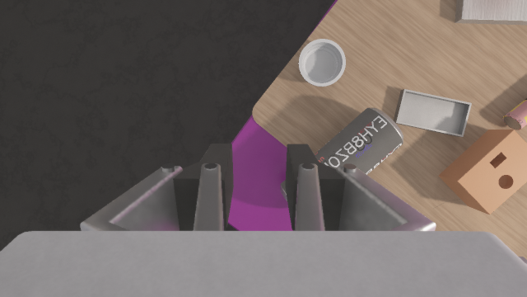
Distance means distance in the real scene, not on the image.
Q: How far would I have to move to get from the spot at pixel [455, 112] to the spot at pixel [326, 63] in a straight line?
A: 6in
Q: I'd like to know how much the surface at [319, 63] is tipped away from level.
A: 0 deg
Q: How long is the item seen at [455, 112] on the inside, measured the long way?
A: 3in
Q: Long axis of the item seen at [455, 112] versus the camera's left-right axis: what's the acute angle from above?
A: 12 deg
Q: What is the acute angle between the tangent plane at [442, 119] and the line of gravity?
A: 90 deg
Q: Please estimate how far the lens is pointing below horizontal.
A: 86 deg
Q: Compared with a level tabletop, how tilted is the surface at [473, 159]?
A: 89 deg
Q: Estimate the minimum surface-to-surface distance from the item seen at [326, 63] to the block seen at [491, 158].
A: 6in
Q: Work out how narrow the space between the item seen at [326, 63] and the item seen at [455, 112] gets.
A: 3in
